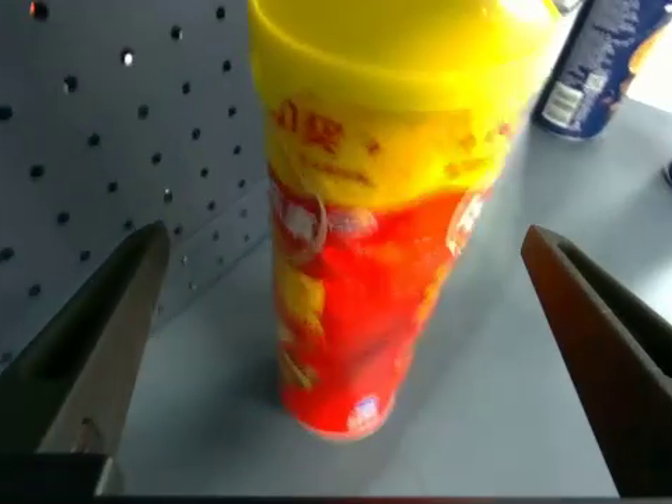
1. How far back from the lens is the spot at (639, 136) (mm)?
439 millimeters.
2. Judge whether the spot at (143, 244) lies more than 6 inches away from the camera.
Nope.
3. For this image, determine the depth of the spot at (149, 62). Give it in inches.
7.6 inches.
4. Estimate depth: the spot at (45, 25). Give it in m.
0.154 meters.
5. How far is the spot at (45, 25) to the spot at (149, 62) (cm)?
4.5 centimeters.
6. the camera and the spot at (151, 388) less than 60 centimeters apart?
Yep.
